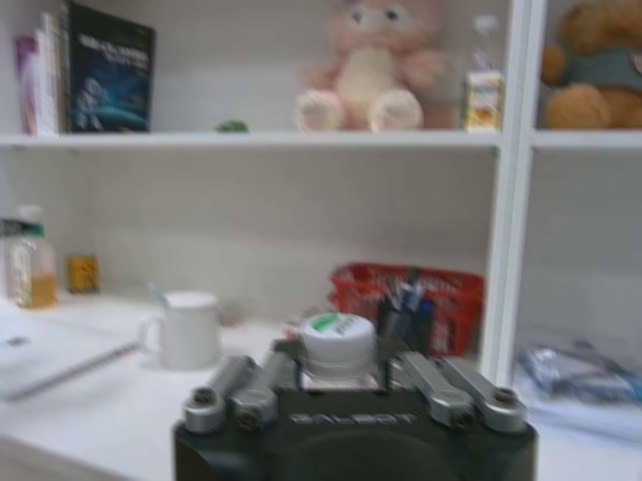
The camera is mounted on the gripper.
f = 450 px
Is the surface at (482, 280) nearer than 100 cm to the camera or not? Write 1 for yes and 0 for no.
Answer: 1
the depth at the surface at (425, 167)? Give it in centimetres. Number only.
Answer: 83.7
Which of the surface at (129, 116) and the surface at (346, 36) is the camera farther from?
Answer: surface at (129, 116)
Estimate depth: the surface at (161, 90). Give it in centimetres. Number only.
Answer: 102.9
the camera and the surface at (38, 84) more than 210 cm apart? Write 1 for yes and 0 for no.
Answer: 0
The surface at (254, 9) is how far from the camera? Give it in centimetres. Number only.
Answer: 92.1
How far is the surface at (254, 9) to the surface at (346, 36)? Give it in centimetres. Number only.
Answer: 27.9
